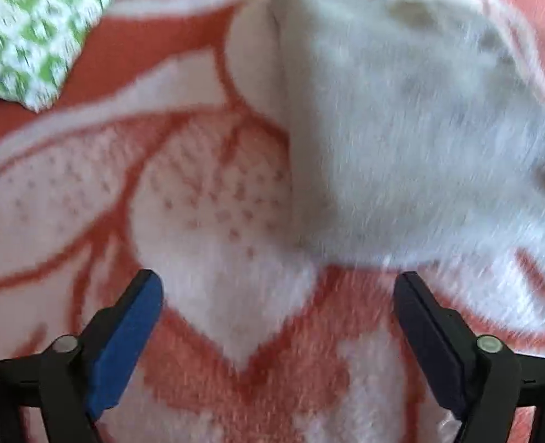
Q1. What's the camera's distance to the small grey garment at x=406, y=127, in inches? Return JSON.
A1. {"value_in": 8.4}

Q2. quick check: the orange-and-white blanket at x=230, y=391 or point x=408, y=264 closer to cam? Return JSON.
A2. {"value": "orange-and-white blanket at x=230, y=391"}

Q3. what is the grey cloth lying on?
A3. a reddish-orange and white blanket

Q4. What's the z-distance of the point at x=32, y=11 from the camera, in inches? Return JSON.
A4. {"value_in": 11.2}

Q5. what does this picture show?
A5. a two-fingered gripper is over a fuzzy reddish-orange and white patterned blanket with a grey piece of cloth on it and a green and white patterned fabric item in the top left corner.

